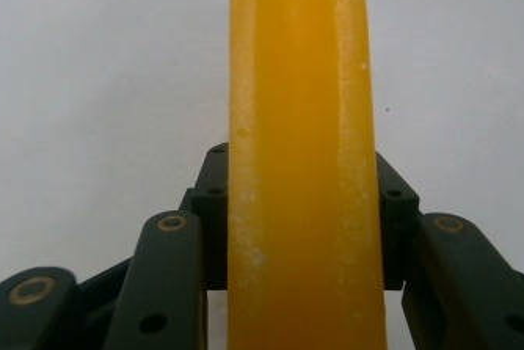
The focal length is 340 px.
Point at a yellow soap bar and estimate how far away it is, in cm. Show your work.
Pixel: (306, 286)
Edge pixels: (229, 178), (375, 178)
Apparent size = 375 - 229 = 146 px
Real size: about 3.2 cm
Depth = focal length * real size / apparent size = 340 * 3.2 / 146 = 7.5 cm
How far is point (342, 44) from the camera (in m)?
0.077
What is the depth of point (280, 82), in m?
0.075
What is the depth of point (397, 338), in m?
0.126
